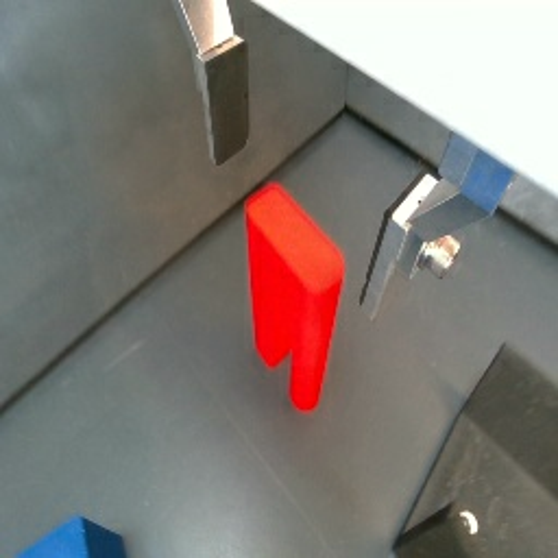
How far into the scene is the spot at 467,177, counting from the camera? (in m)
0.089 m
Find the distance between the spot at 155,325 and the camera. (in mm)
249 mm
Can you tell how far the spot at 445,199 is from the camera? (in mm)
96 mm
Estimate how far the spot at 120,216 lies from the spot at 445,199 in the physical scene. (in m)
0.220 m
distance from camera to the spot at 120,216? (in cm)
24.7 cm
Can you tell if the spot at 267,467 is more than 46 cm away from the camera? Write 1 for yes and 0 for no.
0
